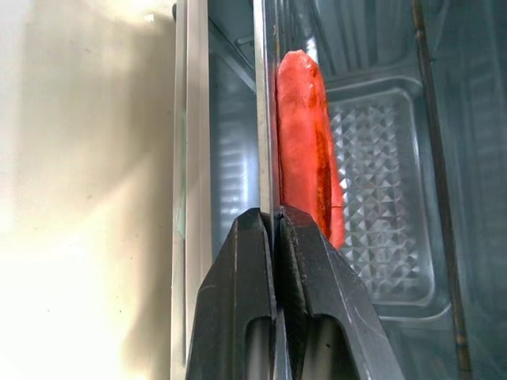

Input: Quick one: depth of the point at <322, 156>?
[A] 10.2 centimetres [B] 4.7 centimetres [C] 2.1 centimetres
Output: A
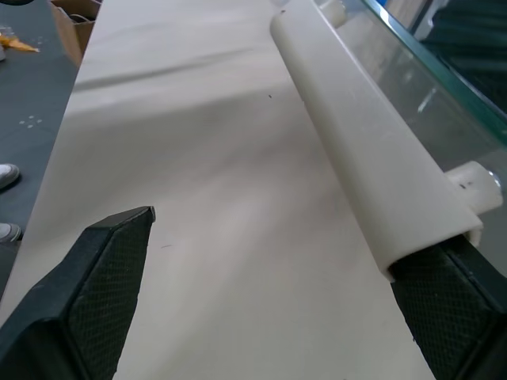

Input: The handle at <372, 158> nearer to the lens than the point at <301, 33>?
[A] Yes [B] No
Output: A
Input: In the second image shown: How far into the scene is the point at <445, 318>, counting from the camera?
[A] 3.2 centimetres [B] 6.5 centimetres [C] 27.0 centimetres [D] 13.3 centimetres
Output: B
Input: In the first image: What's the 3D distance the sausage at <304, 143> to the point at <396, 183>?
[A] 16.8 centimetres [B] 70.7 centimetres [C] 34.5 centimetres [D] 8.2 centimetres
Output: A
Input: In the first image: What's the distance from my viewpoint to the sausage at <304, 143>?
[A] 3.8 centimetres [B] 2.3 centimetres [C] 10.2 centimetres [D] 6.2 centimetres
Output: C
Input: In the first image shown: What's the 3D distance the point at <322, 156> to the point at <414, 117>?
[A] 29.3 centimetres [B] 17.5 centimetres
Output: B
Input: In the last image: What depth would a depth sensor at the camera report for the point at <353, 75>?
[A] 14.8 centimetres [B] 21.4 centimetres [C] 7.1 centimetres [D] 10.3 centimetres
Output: D
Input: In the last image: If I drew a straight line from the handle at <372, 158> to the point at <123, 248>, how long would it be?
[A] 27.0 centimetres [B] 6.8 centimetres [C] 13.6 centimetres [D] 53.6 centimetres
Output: B
